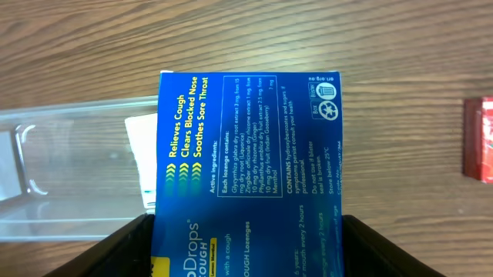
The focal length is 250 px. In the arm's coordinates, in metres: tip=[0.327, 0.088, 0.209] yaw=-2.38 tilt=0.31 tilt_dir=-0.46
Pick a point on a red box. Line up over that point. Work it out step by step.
Red box: pixel (478, 106)
Spot straight below the gripper: (243, 229)
Gap right in the picture ≈ 0.220 m
Gap up in the picture ≈ 0.046 m
Picture right, in the arm's axes = (cos(yaw), sin(yaw)) = (cos(-2.38), sin(-2.38)) = (-0.724, -0.690)
Picture up, in the arm's axes = (-sin(yaw), cos(yaw)) = (0.690, -0.724)
Move = gap right * picture right + gap up * picture up = 0.220 * (-0.724, -0.690) + 0.046 * (0.690, -0.724) = (-0.128, -0.185) m
Target = tip + move = (0.327, 0.088) + (-0.128, -0.185) = (0.199, -0.097) m
Distance to move = sqrt((-0.128)^2 + (-0.185)^2) = 0.225 m
Lined up before the move (within 0.02 m)? 0.225 >= 0.02, so no
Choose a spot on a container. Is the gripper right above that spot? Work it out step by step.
Container: pixel (74, 195)
Spot straight below the gripper: (243, 229)
Gap right in the picture ≈ -0.273 m
Gap up in the picture ≈ -0.084 m, ignoring height (the point only appears above the landing spot because of the viewpoint)
Picture right, in the arm's axes = (cos(yaw), sin(yaw)) = (cos(-2.38), sin(-2.38)) = (-0.724, -0.690)
Picture up, in the arm's axes = (-sin(yaw), cos(yaw)) = (0.690, -0.724)
Move = gap right * picture right + gap up * picture up = -0.273 * (-0.724, -0.690) + (-0.084) * (0.690, -0.724) = (0.140, 0.249) m
Target = tip + move = (0.327, 0.088) + (0.140, 0.249) = (0.467, 0.337) m
Distance to move = sqrt(0.140^2 + 0.249^2) = 0.286 m
Lined up (within 0.02 m)? 0.286 >= 0.02, so no
